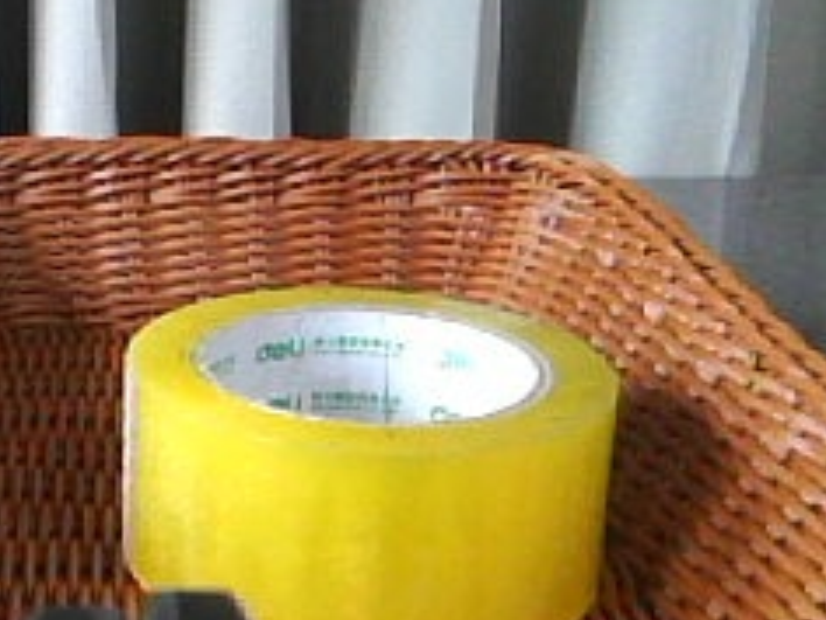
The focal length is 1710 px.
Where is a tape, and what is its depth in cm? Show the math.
Position in the image: (376, 464)
Endpoints: (124, 467), (607, 467)
Span in pixels = 607 - 124 = 483 px
Physical span ≈ 10.5 cm
Distance = focal length × physical span / span in pixels = 1710 × 10.5 / 483 = 37.2 cm
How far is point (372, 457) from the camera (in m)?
0.340
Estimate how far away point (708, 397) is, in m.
0.411
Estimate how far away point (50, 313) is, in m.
0.565
